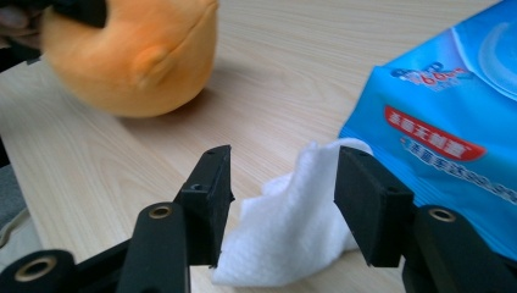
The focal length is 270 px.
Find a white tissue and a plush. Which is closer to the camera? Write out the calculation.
White tissue: at (289, 237), depth ≈ 13.1 cm
Plush: at (133, 66), depth ≈ 18.1 cm
Comparison: 13.1 < 18.1
Closer: white tissue
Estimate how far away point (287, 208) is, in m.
0.13
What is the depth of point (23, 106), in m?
0.35
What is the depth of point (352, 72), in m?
0.25
